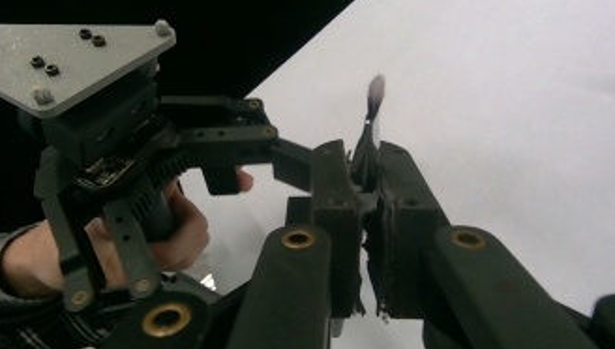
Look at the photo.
### Which of these is closer to the viewer: the spot at pixel (x=512, y=30) or the spot at pixel (x=334, y=96)?
A. the spot at pixel (x=334, y=96)
B. the spot at pixel (x=512, y=30)
B. the spot at pixel (x=512, y=30)

### How far back from the lens is the spot at pixel (x=465, y=158)?
A. 45.8cm
B. 14.6cm
C. 25.8cm
D. 8.2cm
C. 25.8cm

### What's the z-distance of the spot at pixel (x=540, y=74) from the camera?
A. 26.4cm
B. 18.6cm
A. 26.4cm

### How far does the spot at pixel (x=405, y=85) lie from the point of view of this shot?
A. 66.3cm
B. 249.4cm
C. 128.6cm
D. 34.2cm
D. 34.2cm

### From the camera's point of view, which is nearer: the spot at pixel (x=497, y=179) or the spot at pixel (x=30, y=83)?
A. the spot at pixel (x=30, y=83)
B. the spot at pixel (x=497, y=179)
A. the spot at pixel (x=30, y=83)

